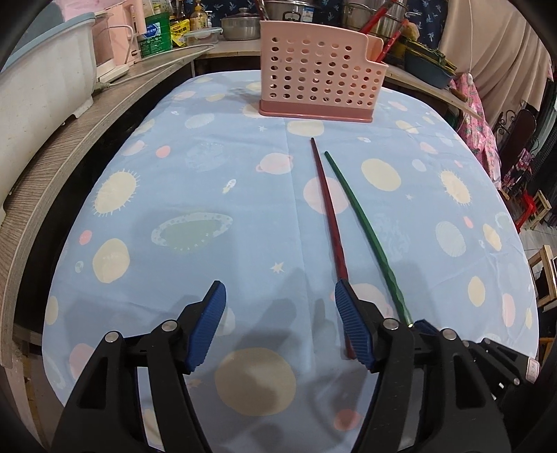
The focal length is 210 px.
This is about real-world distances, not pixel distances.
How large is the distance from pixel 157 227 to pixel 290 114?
0.24 m

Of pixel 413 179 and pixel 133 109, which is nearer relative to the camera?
pixel 413 179

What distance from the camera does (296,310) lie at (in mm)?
145

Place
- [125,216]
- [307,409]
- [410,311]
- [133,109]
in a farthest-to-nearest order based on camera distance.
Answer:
1. [133,109]
2. [125,216]
3. [410,311]
4. [307,409]

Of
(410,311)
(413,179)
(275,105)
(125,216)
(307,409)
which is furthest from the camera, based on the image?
(275,105)

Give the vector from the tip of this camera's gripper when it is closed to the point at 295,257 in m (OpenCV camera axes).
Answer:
(0.013, -0.010, 0.038)

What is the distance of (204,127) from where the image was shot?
0.869ft

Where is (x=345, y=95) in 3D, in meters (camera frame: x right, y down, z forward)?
(0.097, -0.191, 0.261)

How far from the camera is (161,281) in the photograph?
150 mm

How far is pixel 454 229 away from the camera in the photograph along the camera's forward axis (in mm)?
192

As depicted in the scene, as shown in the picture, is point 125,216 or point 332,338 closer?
point 332,338

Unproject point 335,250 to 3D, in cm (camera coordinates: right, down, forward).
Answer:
(4.6, 2.0, 17.1)

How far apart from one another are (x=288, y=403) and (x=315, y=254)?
118mm

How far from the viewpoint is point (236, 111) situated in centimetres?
29.2

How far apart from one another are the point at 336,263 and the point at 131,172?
0.25 m

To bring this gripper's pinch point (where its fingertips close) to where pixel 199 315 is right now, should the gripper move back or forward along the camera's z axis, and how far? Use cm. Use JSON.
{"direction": "back", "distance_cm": 4.8}

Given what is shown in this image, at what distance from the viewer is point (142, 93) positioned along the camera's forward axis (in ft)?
0.83

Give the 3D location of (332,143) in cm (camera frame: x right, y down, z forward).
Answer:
(6.8, -10.5, 25.3)

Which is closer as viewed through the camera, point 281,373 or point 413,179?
point 281,373

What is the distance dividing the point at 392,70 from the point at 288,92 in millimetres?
587

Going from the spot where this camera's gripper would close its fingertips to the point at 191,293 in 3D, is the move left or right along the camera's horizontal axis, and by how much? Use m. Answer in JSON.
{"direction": "left", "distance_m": 0.066}

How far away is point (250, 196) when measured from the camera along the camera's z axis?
20.0 centimetres

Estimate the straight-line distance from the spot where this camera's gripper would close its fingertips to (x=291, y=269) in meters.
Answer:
0.03

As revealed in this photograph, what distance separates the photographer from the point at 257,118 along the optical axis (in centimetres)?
27.9

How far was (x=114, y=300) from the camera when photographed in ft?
0.44

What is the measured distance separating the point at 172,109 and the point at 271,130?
19.6 cm

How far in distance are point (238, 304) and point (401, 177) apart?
9.10 inches
